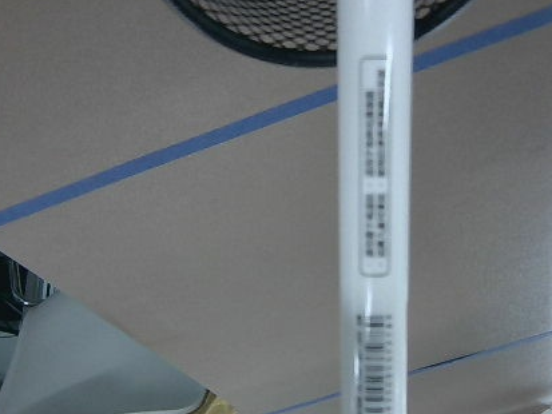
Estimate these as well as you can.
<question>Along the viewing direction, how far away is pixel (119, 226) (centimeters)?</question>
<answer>~38.9 centimeters</answer>
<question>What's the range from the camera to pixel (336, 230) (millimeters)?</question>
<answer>~419 millimeters</answer>
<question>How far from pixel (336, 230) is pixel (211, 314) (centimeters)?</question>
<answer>~13.7 centimeters</answer>
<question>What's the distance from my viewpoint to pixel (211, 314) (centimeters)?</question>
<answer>~49.4 centimeters</answer>
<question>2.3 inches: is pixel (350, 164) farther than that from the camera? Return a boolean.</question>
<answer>true</answer>
